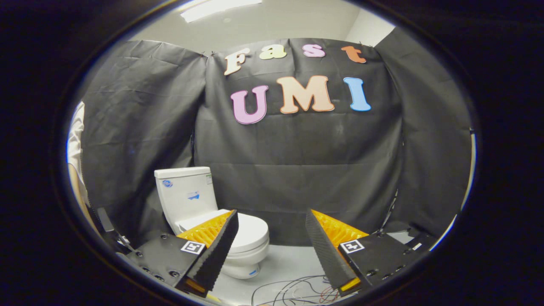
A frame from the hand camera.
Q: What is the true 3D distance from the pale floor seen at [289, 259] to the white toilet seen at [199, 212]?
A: 71.6 cm.
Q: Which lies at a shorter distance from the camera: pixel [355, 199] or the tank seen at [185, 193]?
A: The tank seen at [185, 193].
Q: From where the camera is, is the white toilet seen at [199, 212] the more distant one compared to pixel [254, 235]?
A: Yes.
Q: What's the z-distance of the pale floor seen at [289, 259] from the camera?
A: 73.7 cm.
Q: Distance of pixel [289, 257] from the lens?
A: 76.2 cm.
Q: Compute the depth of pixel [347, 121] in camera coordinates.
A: 74.1 cm.
